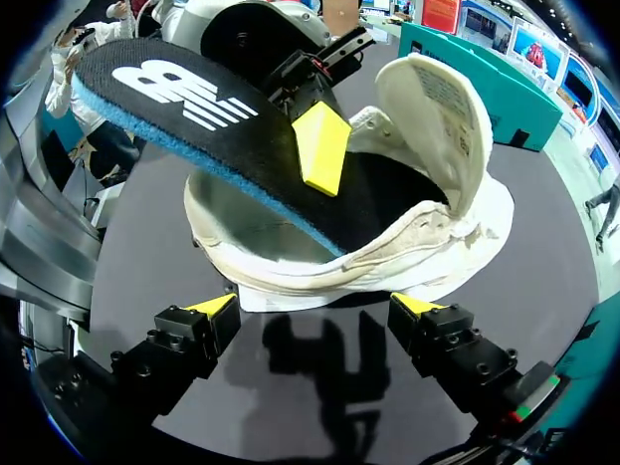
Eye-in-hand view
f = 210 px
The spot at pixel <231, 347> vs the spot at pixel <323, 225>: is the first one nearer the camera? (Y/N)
N
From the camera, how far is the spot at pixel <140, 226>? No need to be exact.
23 cm
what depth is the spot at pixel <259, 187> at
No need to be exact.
7 cm
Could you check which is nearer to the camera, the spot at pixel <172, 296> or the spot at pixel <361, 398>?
the spot at pixel <361, 398>
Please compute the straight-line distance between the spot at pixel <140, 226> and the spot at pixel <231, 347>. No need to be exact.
21 cm
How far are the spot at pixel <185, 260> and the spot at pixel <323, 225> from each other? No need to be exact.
18 cm
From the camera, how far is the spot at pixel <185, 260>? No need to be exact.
20 cm
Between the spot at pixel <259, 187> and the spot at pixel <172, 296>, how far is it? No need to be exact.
19 cm
